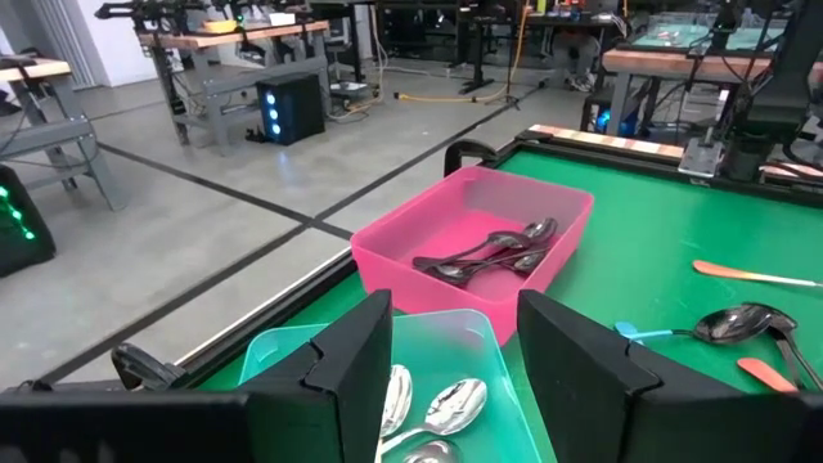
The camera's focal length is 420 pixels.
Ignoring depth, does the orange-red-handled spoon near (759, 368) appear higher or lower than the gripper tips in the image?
Lower.
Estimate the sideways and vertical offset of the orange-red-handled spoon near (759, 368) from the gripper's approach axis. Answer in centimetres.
28.1 cm right / 17.1 cm down.
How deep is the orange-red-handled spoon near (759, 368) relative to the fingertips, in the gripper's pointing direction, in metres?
0.195 m.
